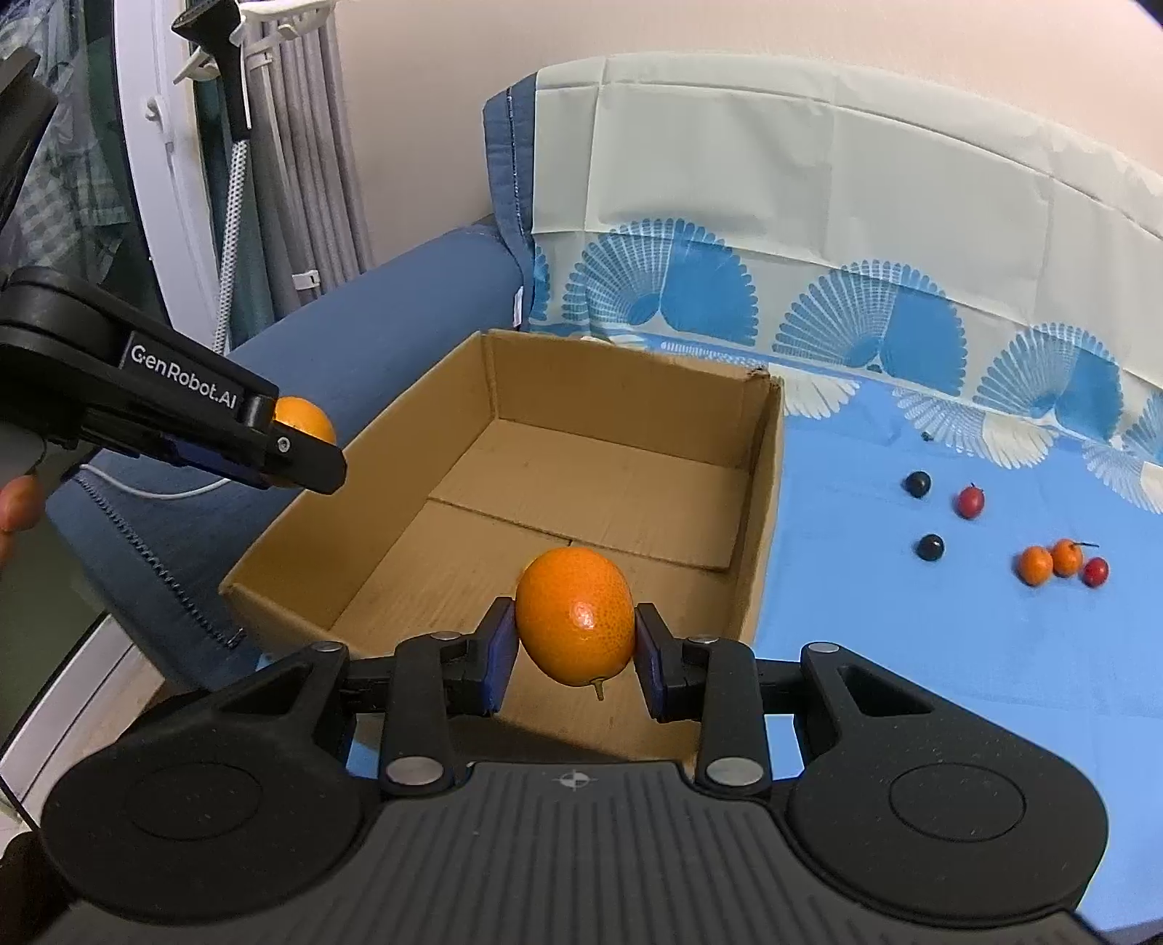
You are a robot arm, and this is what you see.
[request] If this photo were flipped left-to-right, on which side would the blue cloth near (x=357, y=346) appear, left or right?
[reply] right
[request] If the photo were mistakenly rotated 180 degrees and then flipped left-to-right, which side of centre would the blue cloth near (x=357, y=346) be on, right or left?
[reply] left
